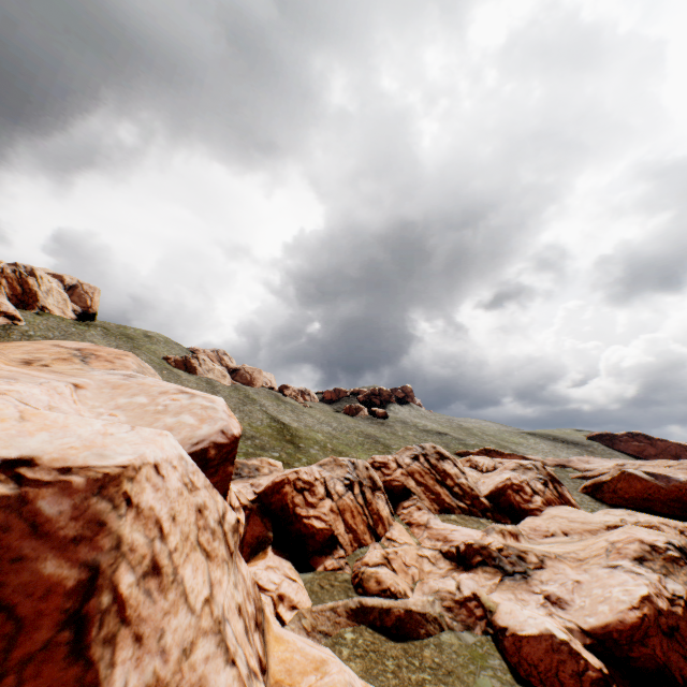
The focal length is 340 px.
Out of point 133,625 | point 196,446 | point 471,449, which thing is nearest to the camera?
point 133,625

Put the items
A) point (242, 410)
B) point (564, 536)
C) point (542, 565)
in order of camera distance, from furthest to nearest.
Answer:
point (242, 410) > point (564, 536) > point (542, 565)

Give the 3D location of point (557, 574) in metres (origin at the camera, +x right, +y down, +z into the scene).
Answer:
(17.16, 18.54, 27.53)

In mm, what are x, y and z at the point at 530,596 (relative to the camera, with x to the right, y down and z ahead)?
(13948, 18824, 25578)

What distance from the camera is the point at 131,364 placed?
20094mm

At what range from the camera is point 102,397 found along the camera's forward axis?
1468cm

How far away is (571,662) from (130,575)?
84.1 feet

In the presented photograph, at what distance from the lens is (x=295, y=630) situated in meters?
21.1

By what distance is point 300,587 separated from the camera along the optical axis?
24625 mm

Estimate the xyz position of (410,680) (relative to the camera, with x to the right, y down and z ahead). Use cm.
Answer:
(374, 1878, 1917)

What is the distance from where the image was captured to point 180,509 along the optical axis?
8.47 meters

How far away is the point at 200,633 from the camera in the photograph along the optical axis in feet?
24.5

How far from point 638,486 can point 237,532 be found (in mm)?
63779

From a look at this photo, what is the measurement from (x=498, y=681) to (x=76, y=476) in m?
25.4

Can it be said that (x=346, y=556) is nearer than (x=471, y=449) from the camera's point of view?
Yes

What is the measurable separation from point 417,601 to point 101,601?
2549cm

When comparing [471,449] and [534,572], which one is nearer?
[534,572]

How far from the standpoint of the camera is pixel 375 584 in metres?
26.1

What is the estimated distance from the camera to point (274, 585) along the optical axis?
23938 mm

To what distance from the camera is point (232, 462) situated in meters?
14.9

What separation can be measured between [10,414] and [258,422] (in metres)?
61.2

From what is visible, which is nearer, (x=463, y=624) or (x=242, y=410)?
(x=463, y=624)

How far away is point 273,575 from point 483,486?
35400 millimetres
